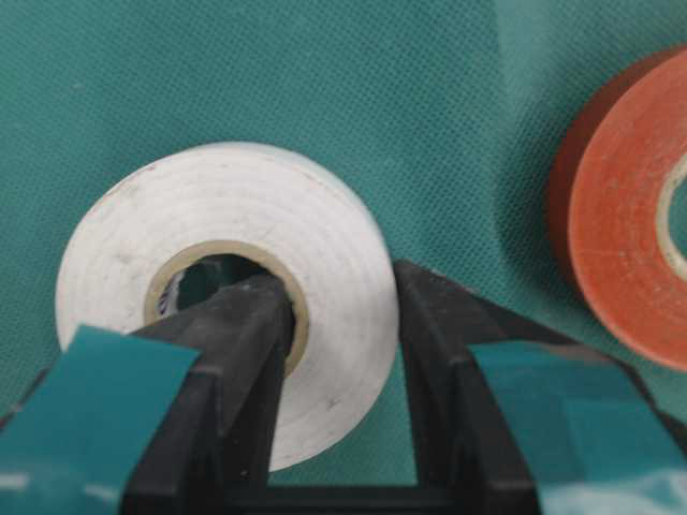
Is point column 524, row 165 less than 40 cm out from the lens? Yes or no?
yes

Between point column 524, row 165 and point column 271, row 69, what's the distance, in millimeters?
approx. 65 mm

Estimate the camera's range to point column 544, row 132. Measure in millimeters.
approx. 164 mm

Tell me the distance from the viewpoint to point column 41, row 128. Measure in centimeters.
approx. 16.7 cm

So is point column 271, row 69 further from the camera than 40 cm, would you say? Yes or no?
no

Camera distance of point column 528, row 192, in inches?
approx. 6.6 in

